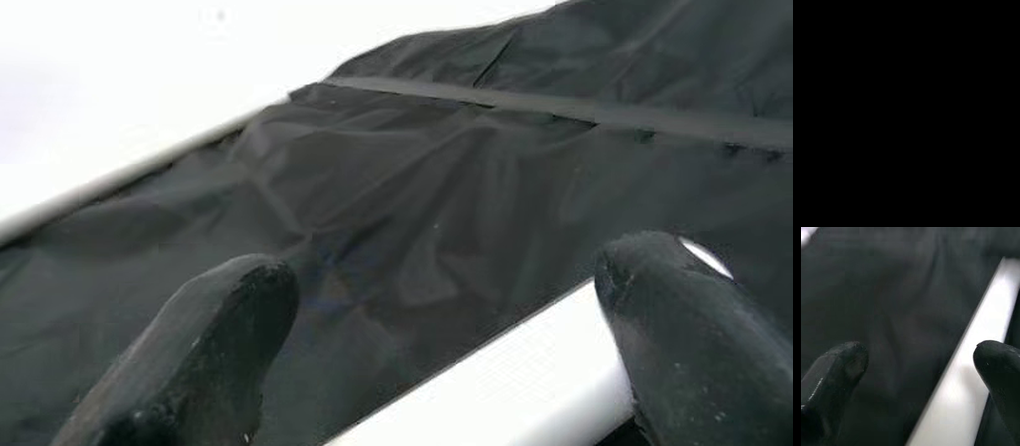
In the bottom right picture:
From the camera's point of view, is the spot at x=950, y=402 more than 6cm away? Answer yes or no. Yes.
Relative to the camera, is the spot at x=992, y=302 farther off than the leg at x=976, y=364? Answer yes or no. Yes.
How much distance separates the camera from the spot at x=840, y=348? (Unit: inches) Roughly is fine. Depth: 3in.
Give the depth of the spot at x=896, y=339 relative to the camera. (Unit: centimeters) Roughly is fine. It's about 20cm away.
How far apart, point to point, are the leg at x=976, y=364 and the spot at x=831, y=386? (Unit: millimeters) I get 73mm.
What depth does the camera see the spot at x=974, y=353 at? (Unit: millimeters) The depth is 101mm.
